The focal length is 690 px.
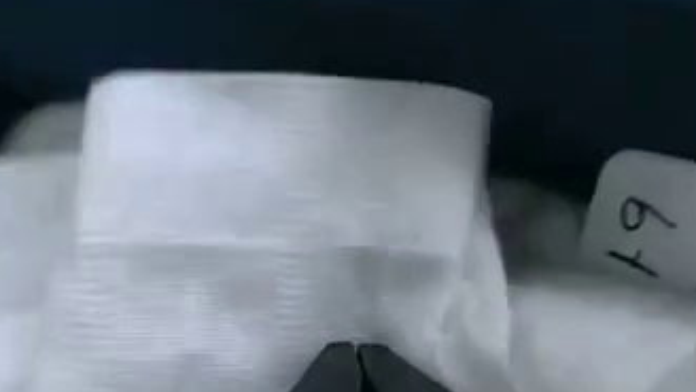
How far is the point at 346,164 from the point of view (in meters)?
0.14

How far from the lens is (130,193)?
0.455 ft

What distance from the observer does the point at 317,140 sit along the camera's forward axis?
0.457 ft

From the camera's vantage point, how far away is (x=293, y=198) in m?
0.14

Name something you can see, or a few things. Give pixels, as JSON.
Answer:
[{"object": "white folded band", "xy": [268, 236]}]

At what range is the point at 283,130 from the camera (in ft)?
0.46

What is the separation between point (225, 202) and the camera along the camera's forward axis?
0.454ft

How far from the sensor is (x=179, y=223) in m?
0.14

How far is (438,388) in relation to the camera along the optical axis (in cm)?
8.6
